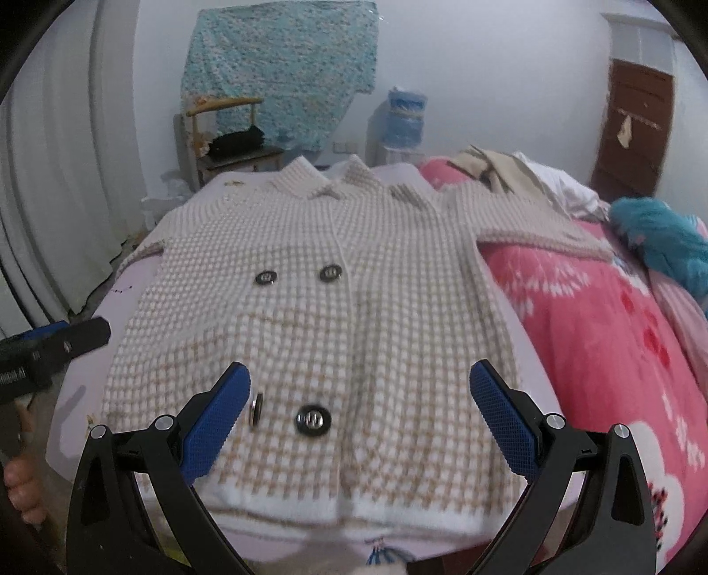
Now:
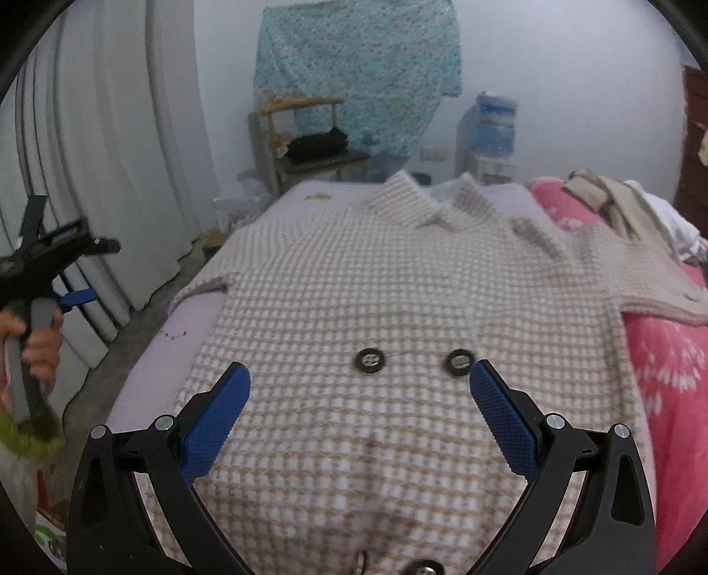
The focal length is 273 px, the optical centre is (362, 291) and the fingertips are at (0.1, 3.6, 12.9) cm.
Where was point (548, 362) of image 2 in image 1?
[408, 273]
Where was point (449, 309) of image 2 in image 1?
[325, 243]
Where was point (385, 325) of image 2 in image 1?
[277, 257]
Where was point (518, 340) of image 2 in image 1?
[381, 260]
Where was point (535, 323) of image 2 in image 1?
[397, 250]
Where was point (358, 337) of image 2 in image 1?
[258, 267]
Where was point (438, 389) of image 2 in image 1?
[314, 290]
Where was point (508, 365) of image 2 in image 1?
[370, 273]
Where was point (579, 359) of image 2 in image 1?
[435, 270]
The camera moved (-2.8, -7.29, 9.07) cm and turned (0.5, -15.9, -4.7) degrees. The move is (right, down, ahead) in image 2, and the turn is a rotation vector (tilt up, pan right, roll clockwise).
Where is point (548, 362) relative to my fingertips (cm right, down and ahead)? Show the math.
In image 1: (408, 273)
Lens distortion: too large to triangulate
Estimated depth ≈ 18.6 cm
Right of the camera ≈ 15.7 cm
Down from the camera ≈ 6.1 cm
Offset = (right, down, depth) − fingertips = (15.7, 6.1, 18.6) − (0.1, 3.6, 12.9) = (15.6, 2.5, 5.7) cm
If I closed now, would that point be between the fingertips? no
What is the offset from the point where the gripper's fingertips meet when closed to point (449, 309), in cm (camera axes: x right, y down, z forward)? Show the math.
In image 1: (325, 243)
Lens distortion: small
Corrected for the turn = (325, 243) rotated by (-0.5, 15.9, 4.7) degrees = (405, 246)
Disparity in y = 246 − 309 = -63 px
Pixels from centre = 246 − 291 = -45 px
Depth = (focal length × move down − pixels from centre × move ahead) / disparity = (273 × (-7.29) − (-45) × 9.07) / (-63) = (-1990.17 − (-408.15)) / (-63) = -1582.02 / (-63) = 25.1 cm
Right of the camera ≈ 8.2 cm
Down from the camera ≈ 1.8 cm
Offset = (right, down, depth) − fingertips = (8.2, 1.8, 25.1) − (0.1, 3.6, 12.9) = (8.1, -1.8, 12.2) cm
If I closed now, would that point be between the fingertips? no
